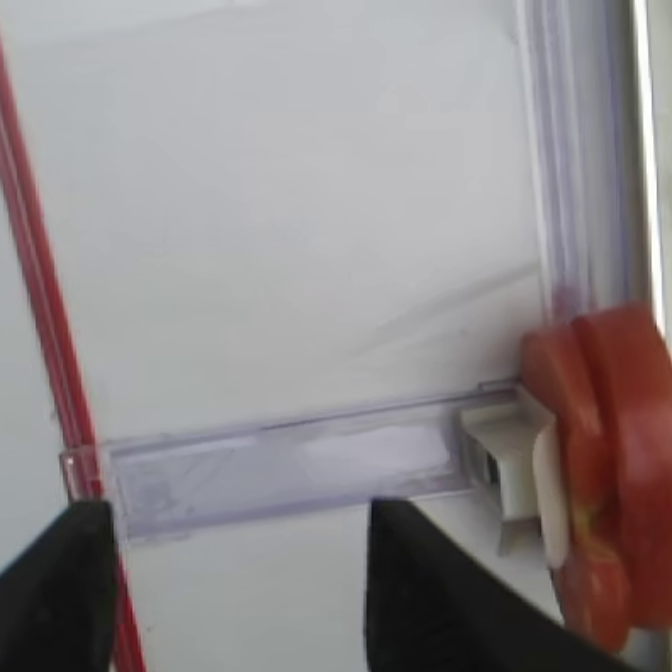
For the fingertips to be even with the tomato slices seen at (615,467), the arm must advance 8.1 centimeters.
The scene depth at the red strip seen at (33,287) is 27.0 centimeters.
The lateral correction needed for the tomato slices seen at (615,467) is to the right.
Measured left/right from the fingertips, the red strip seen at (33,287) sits 6.5 centimeters left.
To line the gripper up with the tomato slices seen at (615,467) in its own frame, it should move 9.4 centimeters right and 2.9 centimeters down.
